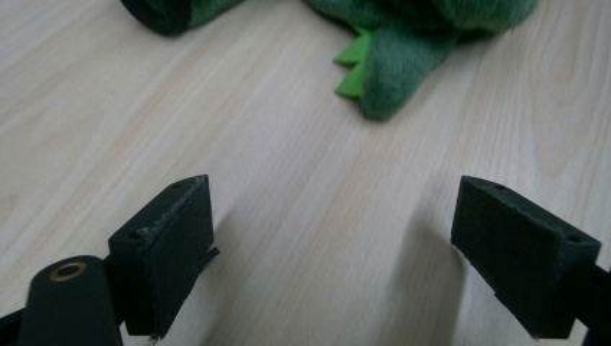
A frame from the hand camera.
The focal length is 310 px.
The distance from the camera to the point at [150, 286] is 57 mm.
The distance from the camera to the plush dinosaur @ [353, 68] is 137 mm.
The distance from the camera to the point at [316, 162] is 119 mm.
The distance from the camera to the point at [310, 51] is 144 mm.
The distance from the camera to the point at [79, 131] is 125 mm.
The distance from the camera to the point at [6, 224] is 108 mm.
